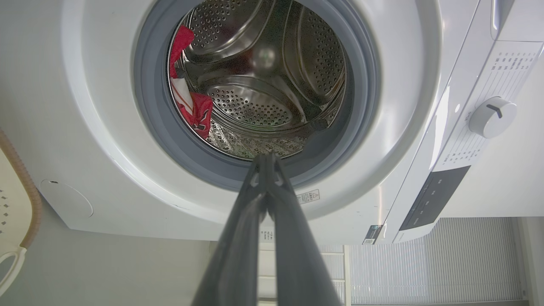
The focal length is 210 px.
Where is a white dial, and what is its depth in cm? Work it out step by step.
Position in the image: (493, 117)
Edges: (483, 136), (502, 98)
Size in the image = sqrt((502 - 483)**2 + (136 - 98)**2) = 42 px
Physical size ~ 5.7 cm
Distance from the camera = focal length * physical size / size in the image = 210 * 5.7 / 42 = 28.5 cm
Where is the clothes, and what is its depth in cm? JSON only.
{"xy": [191, 108], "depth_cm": 49.8}
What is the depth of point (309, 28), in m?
0.582
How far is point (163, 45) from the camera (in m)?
0.286
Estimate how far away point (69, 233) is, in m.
0.508
